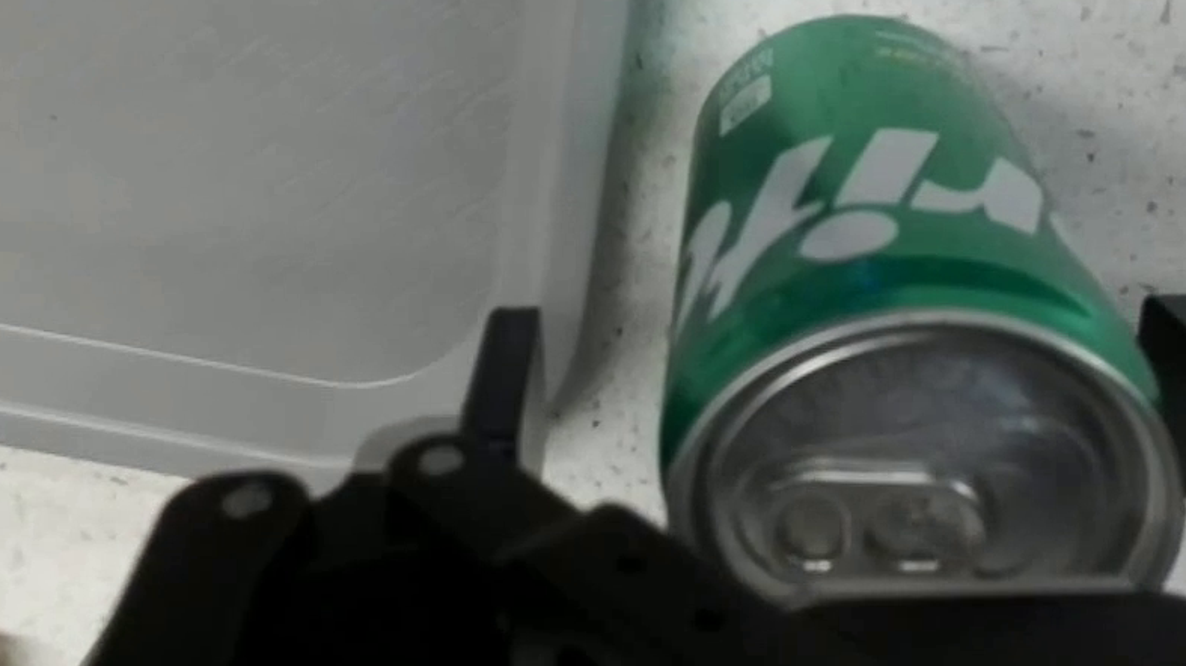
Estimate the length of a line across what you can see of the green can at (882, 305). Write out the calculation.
Real size ~ 5.0 cm
Endpoints: (674, 315), (1106, 296)
Size in the image = sqrt((1106 - 674)**2 + (315 - 296)**2) = 432 px
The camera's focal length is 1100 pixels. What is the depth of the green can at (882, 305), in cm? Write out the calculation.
Depth = focal length * real size / size in the image = 1100 * 5.0 / 432 = 12.7 cm
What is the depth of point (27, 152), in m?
0.22
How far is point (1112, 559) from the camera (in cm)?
13.0
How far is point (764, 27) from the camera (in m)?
0.20
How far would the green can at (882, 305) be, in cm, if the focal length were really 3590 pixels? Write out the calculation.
Depth = focal length * real size / size in the image = 3590 * 5.0 / 432 = 41.6 cm
